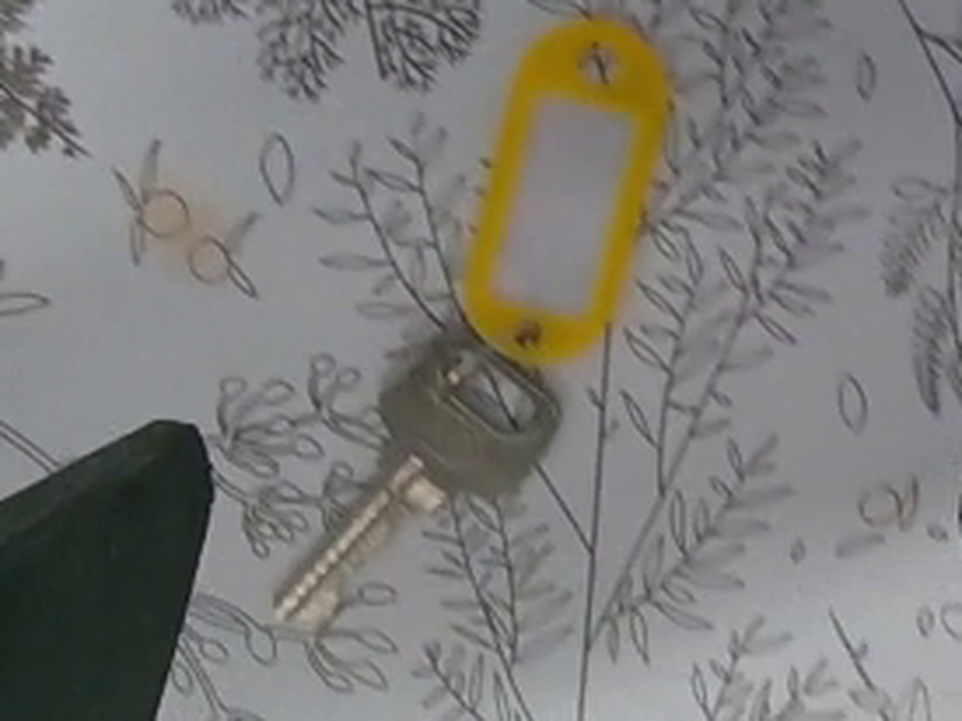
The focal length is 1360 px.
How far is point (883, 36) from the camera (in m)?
0.192
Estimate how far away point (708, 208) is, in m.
0.195
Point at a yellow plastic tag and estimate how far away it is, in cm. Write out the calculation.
Pixel: (585, 120)
Endpoints: (526, 357), (610, 21)
Size in pixels = sqrt((610 - 526)**2 + (357 - 21)**2) = 346 px
True size ~ 4.9 cm
Distance = focal length * true size / size in pixels = 1360 * 4.9 / 346 = 19.3 cm
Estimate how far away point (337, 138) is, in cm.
19.2
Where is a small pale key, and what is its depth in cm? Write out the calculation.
Pixel: (470, 418)
Endpoints: (274, 599), (523, 369)
Size in pixels = sqrt((523 - 274)**2 + (599 - 369)**2) = 339 px
True size ~ 5.2 cm
Distance = focal length * true size / size in pixels = 1360 * 5.2 / 339 = 20.9 cm
